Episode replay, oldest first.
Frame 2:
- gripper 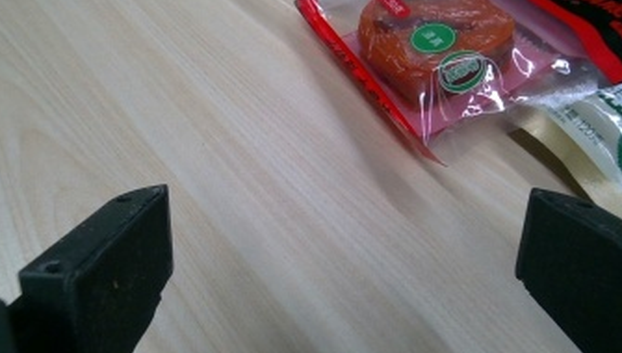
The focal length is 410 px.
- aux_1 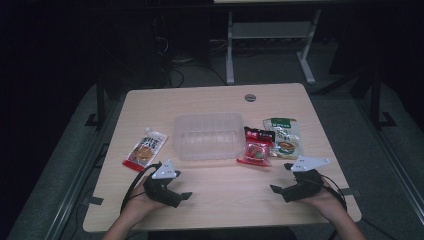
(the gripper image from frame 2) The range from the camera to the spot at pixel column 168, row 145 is 16.5 cm.
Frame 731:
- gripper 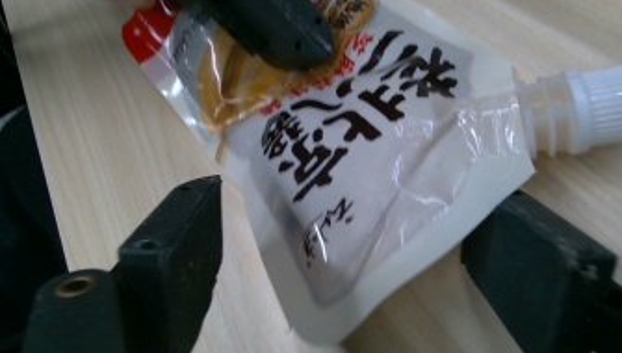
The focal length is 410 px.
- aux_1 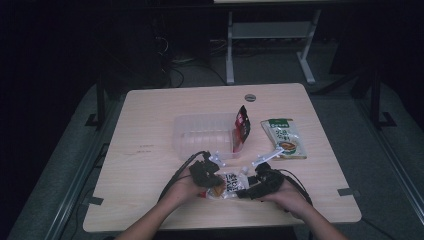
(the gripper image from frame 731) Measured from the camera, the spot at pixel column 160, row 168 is 16.4 cm away.
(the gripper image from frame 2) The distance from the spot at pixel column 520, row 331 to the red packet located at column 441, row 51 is 10.6 cm.
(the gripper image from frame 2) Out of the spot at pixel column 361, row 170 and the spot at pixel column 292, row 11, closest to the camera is the spot at pixel column 361, row 170.
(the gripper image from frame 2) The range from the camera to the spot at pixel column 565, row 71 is 15.9 cm.
